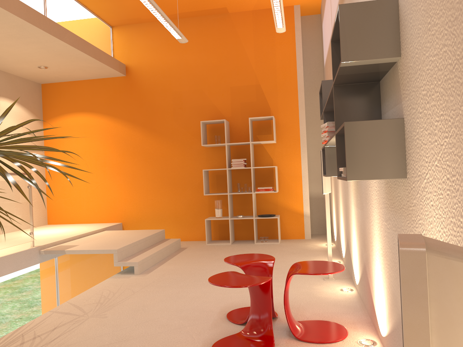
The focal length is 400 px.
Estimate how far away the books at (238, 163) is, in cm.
651.4
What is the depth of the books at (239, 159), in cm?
651.6
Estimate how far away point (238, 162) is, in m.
6.513
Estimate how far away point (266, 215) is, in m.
6.430
